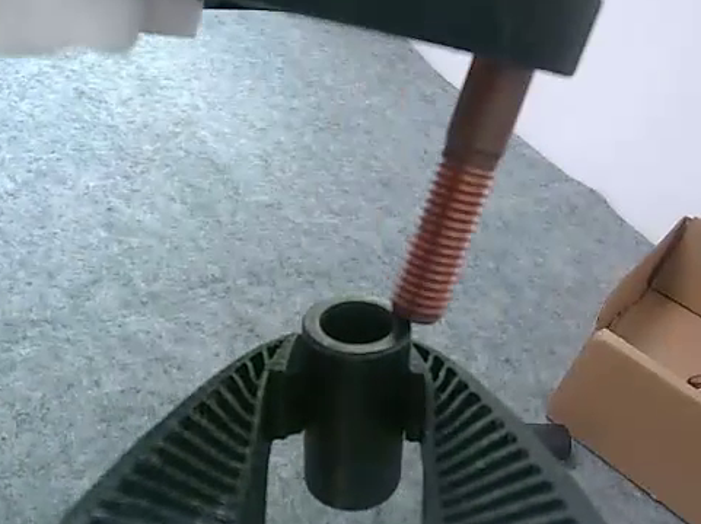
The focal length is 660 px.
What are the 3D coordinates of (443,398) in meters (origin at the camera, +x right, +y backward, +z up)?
(0.016, -0.110, -0.023)

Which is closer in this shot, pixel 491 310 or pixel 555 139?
pixel 491 310

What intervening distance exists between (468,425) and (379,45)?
677mm

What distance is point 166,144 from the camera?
0.474m

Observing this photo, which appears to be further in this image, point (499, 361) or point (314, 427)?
point (499, 361)

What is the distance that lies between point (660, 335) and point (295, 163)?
11.27 inches

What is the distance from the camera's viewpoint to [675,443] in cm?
31.3

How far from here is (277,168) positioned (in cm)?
48.5

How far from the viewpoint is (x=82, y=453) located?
28.6 cm

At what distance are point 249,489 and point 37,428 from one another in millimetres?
232

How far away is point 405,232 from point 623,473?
205mm

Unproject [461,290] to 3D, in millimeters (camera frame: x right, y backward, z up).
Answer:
(72, -426, -19)

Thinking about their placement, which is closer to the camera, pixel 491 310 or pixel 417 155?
pixel 491 310

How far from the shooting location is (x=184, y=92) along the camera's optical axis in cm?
53.6

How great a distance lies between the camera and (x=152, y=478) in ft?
0.294

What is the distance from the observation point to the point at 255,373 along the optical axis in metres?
0.119

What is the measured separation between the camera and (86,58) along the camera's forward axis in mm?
542

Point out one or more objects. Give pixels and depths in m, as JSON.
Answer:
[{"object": "black sleeve", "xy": [353, 395], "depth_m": 0.117}]
